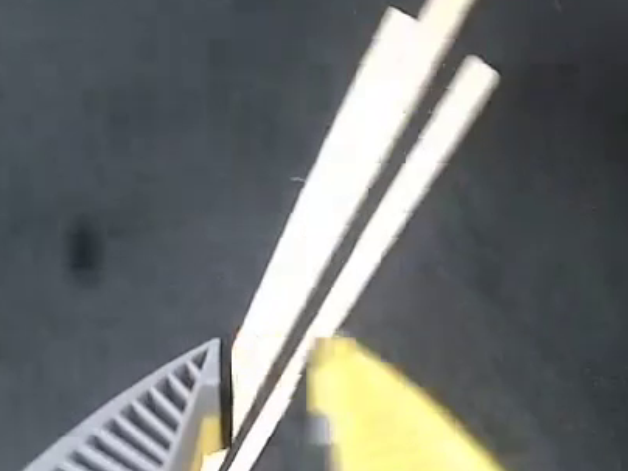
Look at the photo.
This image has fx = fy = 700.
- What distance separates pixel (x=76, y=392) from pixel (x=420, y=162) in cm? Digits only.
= 15.6
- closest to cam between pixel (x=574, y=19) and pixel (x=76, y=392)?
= pixel (x=574, y=19)
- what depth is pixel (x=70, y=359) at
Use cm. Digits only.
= 26.8
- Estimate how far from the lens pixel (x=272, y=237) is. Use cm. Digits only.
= 24.8
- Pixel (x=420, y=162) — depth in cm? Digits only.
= 23.4
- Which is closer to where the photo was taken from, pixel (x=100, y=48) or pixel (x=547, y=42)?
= pixel (x=547, y=42)
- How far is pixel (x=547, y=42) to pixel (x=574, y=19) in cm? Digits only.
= 1.0
